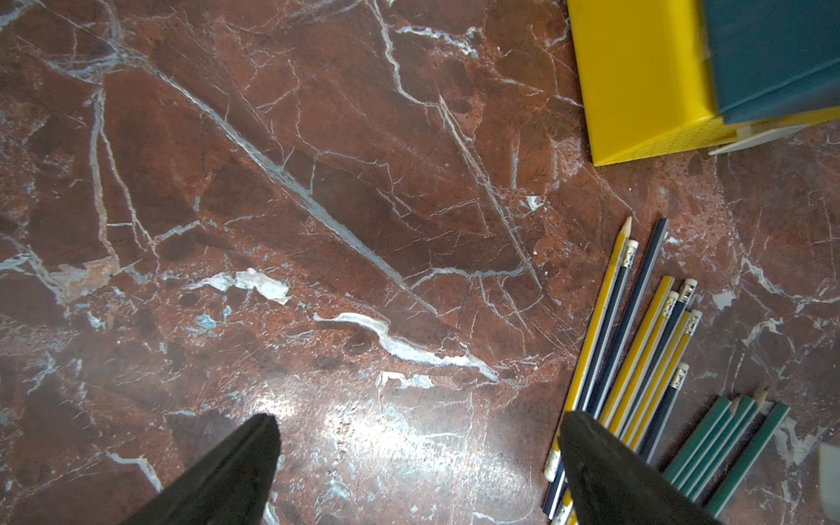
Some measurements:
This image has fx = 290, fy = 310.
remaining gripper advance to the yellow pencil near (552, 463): 5.9 centimetres
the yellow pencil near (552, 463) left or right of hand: Right
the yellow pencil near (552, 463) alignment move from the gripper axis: Right by 9.3 centimetres and down by 12.0 centimetres
